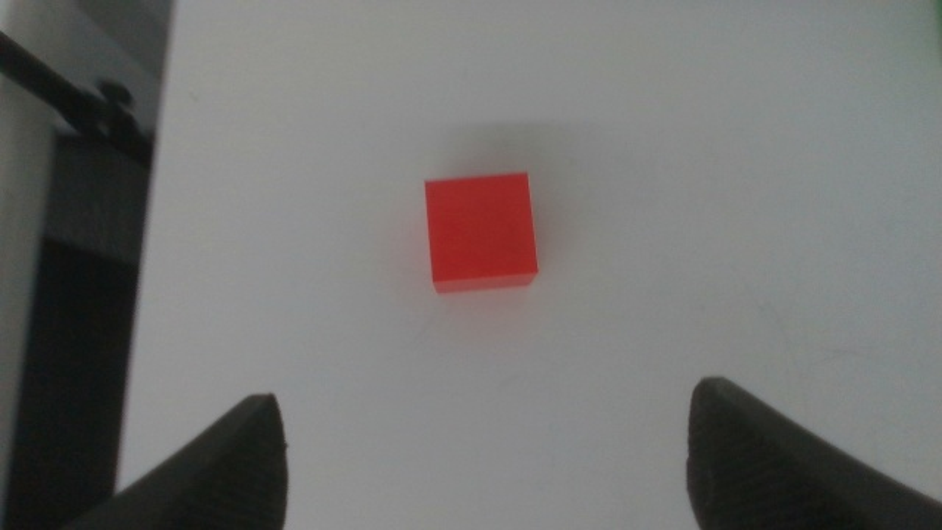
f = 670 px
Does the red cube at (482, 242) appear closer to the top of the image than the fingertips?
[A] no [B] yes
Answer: B
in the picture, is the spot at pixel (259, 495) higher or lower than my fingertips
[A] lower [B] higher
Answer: A
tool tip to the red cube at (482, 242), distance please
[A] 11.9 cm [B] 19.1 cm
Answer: B
